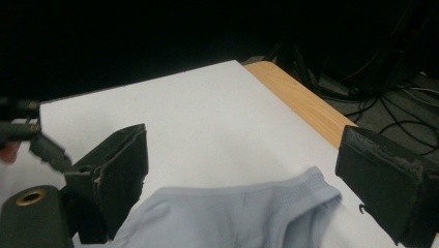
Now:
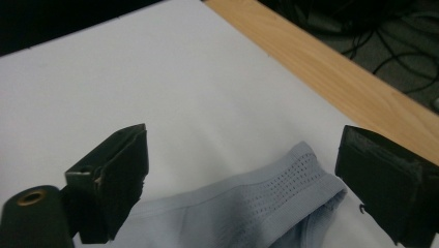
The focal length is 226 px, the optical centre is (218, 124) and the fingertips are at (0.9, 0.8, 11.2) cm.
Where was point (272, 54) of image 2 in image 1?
[293, 109]
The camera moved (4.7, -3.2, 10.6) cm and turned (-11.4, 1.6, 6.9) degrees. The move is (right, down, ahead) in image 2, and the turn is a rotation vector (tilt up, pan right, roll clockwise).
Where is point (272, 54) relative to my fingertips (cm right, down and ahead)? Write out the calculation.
Same point in image 1: (293, 109)
Lens distortion: small
With the camera's turn undone = (293, 109) rotated by (11.4, -1.6, -6.9) degrees = (284, 54)
Parallax in x = 284 - 272 = 12 px
Pixels from centre = 284 - 218 = 66 px
Depth = (focal length * move right - pixels from centre * move ahead) / parallax = (226 * 4.7 - 66 * 10.6) / 12 = (1062.2 - 699.6) / 12 = 362.6 / 12 = 30.2 cm
Right of the camera = (x - centre x) * depth / focal length = (272 - 218) * 30.2 / 226 = 7.2 cm
Down from the camera = (y - centre y) * depth / focal length = (54 - 124) * 30.2 / 226 = -9.4 cm
Offset = (right, down, depth) - fingertips = (7.2, -9.4, 30.2) - (0.9, 0.8, 11.2) = (6.3, -10.2, 19.0) cm
Between the fingers? no
